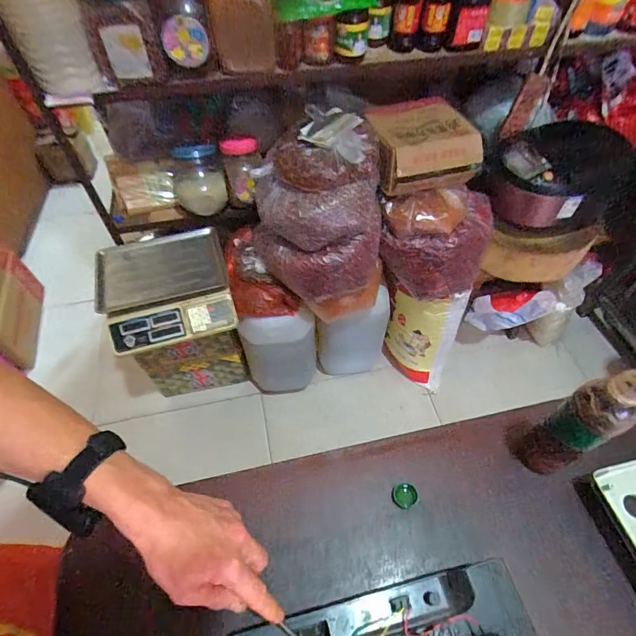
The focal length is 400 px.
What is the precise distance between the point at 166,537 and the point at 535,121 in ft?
4.79

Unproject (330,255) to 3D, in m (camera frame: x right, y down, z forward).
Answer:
(0.031, -0.149, 0.957)

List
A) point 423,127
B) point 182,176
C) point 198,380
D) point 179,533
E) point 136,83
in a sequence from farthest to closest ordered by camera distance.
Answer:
1. point 198,380
2. point 182,176
3. point 423,127
4. point 136,83
5. point 179,533

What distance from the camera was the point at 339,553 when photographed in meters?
0.51

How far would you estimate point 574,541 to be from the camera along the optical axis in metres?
0.50

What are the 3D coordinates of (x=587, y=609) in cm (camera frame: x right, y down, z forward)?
(32.6, 35.2, 47.2)

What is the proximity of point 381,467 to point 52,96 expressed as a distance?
1058 mm

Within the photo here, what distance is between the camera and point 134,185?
115.0cm

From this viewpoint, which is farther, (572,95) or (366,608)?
(572,95)

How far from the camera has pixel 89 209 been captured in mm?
2037

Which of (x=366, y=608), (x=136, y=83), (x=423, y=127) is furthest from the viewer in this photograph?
(x=423, y=127)

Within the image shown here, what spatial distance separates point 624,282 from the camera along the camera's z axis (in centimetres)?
164.6

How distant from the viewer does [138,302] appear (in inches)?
40.07

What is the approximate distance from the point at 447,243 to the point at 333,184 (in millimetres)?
329

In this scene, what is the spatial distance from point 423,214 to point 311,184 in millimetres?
288

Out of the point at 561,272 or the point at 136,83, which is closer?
the point at 136,83

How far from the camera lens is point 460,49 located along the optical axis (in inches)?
46.87

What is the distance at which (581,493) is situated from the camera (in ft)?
1.70

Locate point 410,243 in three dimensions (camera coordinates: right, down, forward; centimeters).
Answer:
(23.8, -19.1, 103.7)

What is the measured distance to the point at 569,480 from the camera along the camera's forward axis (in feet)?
1.73

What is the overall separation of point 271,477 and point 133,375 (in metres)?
1.06

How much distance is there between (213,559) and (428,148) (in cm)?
96.1

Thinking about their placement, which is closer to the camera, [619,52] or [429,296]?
[429,296]
